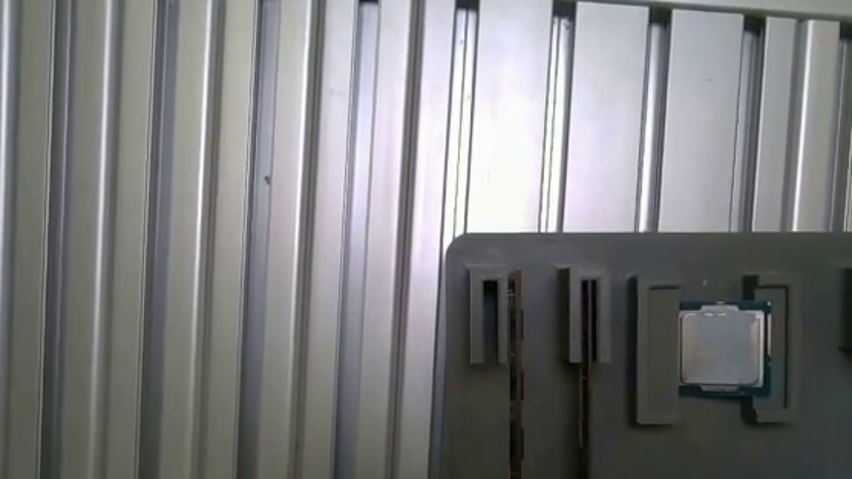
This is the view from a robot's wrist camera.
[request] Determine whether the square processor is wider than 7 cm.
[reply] No.
